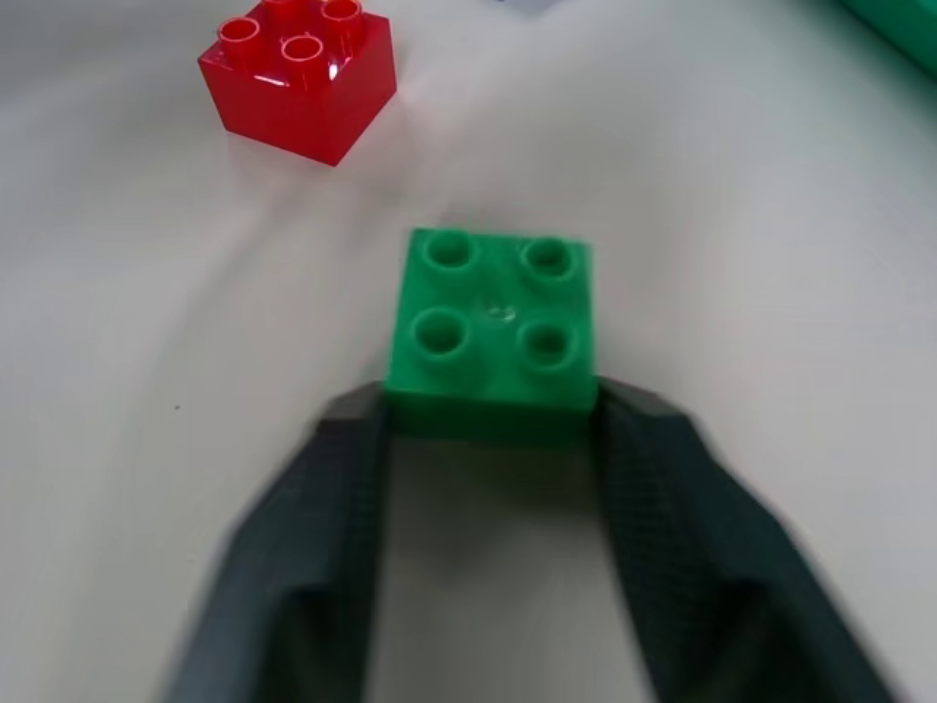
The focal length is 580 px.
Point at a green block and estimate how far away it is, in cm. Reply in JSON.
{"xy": [494, 339], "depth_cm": 8.6}
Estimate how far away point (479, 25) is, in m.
0.16
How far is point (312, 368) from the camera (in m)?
0.10
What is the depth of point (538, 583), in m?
0.08
